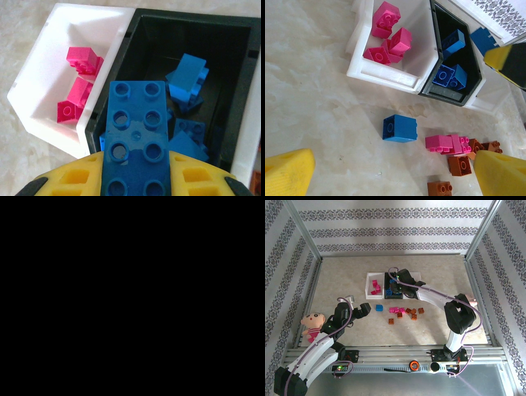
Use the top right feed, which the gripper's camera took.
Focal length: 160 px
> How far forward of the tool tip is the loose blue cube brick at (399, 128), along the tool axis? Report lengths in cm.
11.0 centimetres
